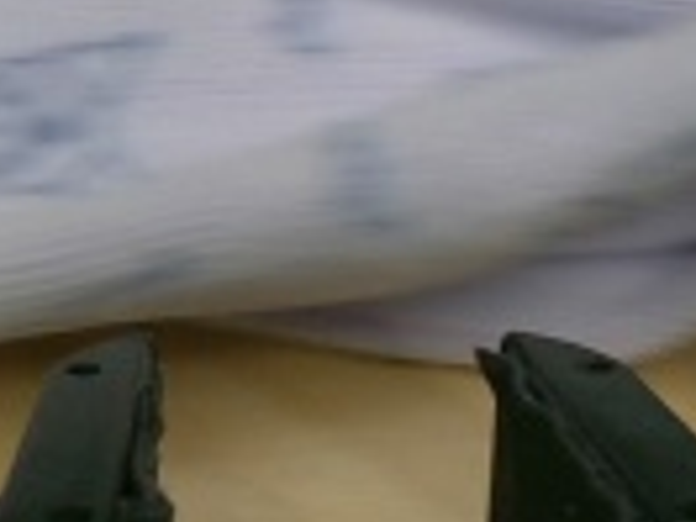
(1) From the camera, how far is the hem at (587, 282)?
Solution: Looks like 0.160 m.
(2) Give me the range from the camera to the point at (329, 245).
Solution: Roughly 0.140 m from the viewpoint.
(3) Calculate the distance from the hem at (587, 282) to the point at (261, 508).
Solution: Just about 0.056 m.
